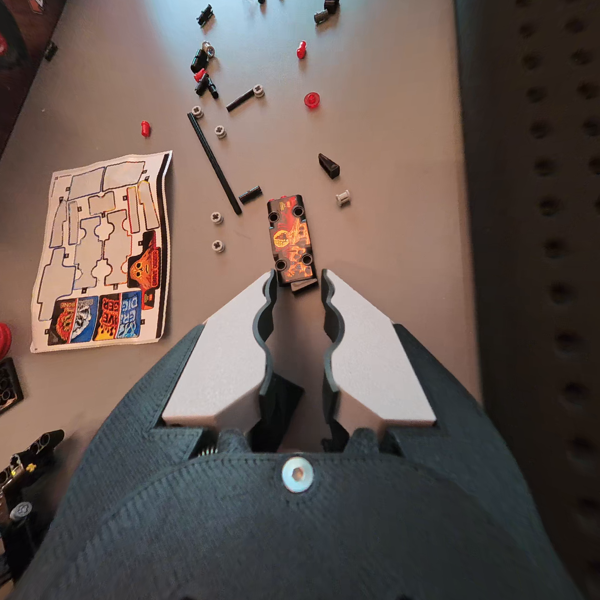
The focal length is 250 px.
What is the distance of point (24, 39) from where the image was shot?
0.219 metres

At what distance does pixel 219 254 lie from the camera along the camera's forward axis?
0.169 meters

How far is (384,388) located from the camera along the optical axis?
7.0 cm

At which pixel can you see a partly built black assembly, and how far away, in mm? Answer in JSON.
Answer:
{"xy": [26, 461], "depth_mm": 143}

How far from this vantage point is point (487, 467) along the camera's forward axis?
5.4 cm

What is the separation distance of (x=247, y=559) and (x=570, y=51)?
25.1 cm

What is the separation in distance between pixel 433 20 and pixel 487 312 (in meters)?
0.206

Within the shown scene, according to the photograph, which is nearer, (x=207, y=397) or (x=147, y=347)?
(x=207, y=397)

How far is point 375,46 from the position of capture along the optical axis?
17.9cm

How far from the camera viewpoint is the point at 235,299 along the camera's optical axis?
0.108m

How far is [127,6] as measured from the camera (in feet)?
0.751

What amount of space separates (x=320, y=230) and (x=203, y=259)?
0.264 ft

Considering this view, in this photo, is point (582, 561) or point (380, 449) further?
point (582, 561)

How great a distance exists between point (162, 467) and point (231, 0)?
12.88 inches

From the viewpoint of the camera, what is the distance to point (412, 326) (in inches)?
5.56

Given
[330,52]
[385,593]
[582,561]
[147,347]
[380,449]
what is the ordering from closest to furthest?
1. [385,593]
2. [380,449]
3. [582,561]
4. [147,347]
5. [330,52]

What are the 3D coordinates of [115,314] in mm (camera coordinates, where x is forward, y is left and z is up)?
(171, 126, -10)

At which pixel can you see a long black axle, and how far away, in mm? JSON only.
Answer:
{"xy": [214, 164], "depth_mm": 177}

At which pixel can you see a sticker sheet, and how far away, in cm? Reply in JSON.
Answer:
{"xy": [103, 250], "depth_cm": 18.3}

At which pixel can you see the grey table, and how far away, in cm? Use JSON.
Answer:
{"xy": [389, 259], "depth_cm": 15.0}

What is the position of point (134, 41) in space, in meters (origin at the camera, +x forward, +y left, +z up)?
(0.219, 0.144, 0.225)
